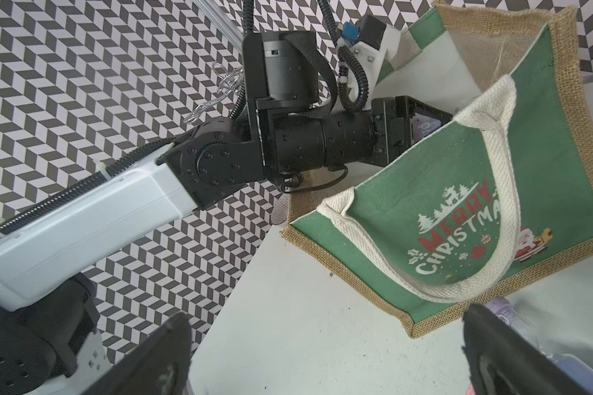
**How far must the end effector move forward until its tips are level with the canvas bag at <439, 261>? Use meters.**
Roughly 0.132 m.

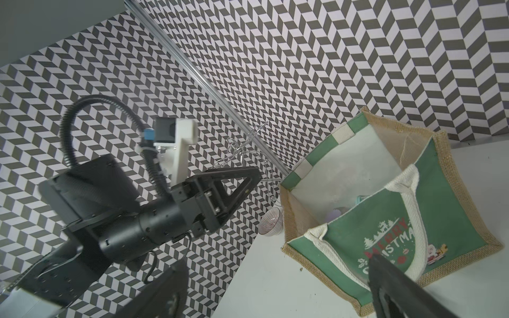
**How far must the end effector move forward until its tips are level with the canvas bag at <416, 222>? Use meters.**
Roughly 0.100 m.

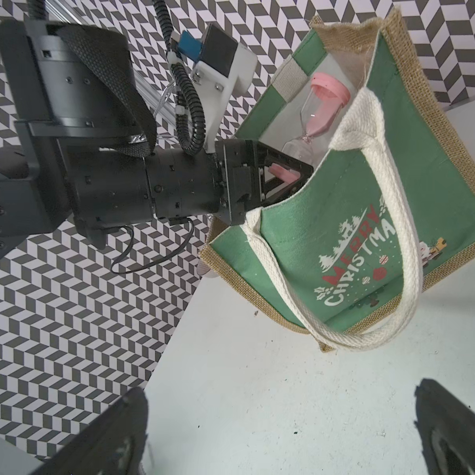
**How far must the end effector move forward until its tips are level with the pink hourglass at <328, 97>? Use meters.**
Roughly 0.286 m.

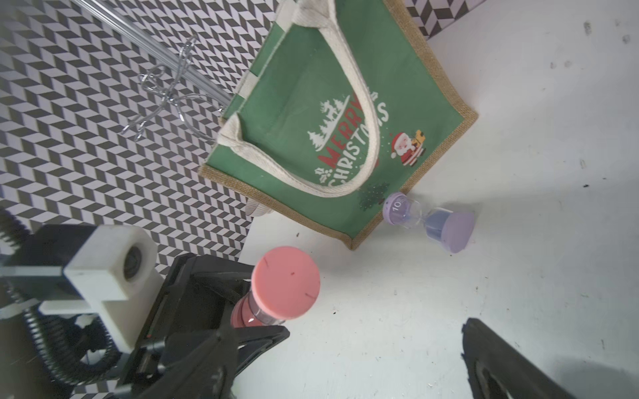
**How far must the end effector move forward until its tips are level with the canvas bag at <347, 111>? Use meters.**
Roughly 0.195 m.

